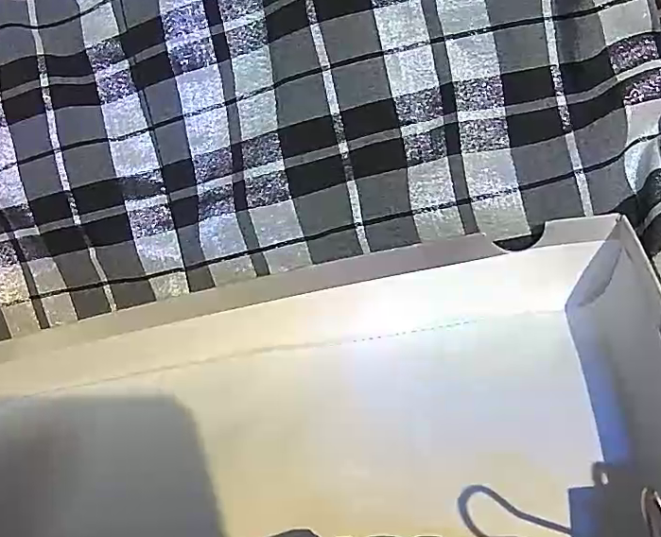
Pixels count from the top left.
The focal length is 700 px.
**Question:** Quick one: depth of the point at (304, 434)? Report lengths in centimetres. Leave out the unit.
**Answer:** 22.5

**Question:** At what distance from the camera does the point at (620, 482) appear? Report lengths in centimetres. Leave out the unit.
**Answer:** 16.8

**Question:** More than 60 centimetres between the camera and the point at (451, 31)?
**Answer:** No.

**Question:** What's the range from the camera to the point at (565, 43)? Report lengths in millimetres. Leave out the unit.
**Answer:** 231

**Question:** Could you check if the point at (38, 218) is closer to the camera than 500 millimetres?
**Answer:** Yes.

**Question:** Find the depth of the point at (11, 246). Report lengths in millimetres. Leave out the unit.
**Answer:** 297

